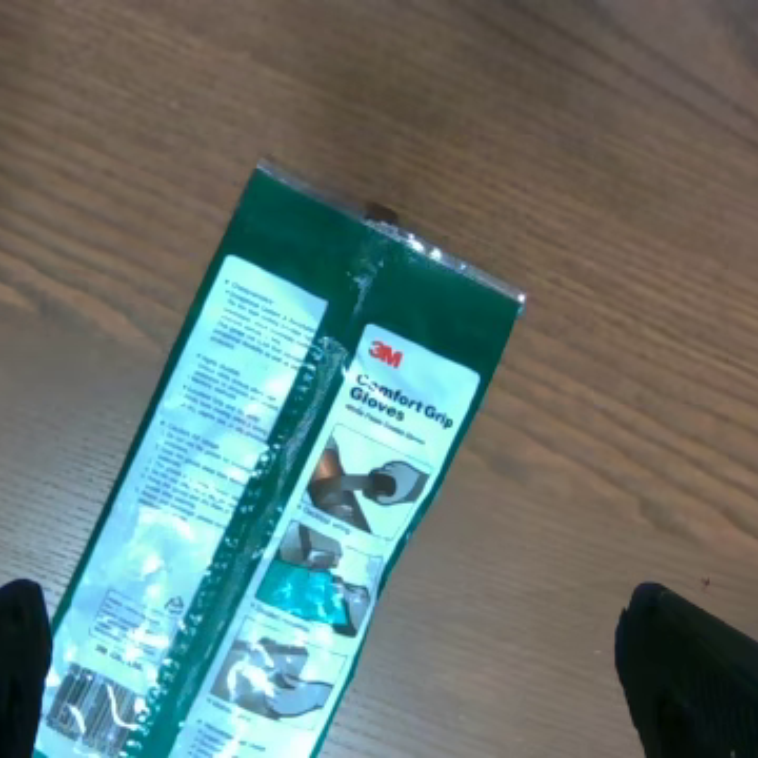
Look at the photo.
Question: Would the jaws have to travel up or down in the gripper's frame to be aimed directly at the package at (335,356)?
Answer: Down.

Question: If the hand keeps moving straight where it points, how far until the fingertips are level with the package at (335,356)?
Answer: Around 0.209m.

